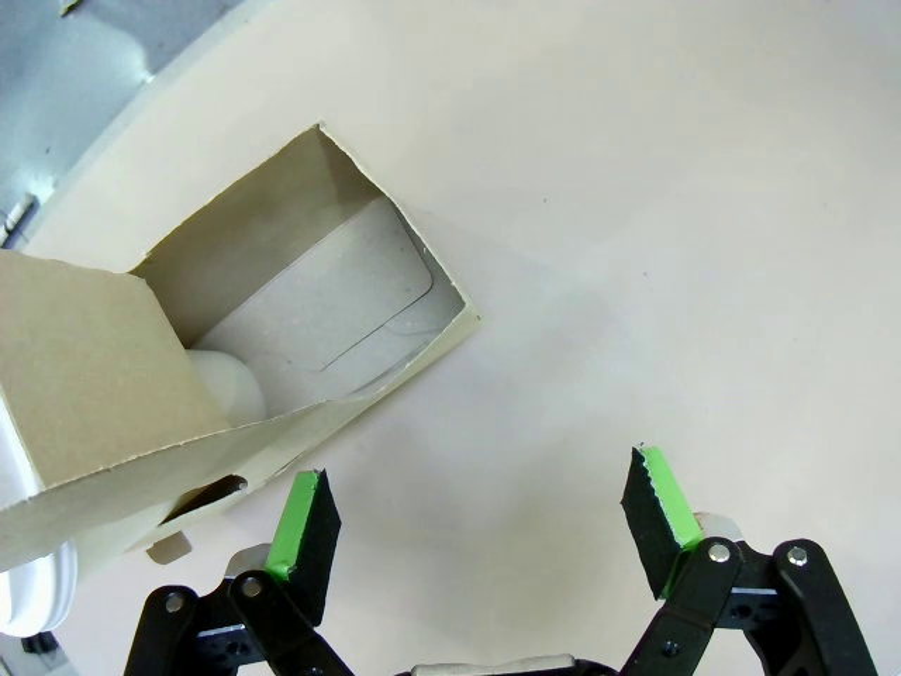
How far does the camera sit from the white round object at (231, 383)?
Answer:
0.232m
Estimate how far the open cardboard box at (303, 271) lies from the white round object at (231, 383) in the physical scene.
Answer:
0.069m
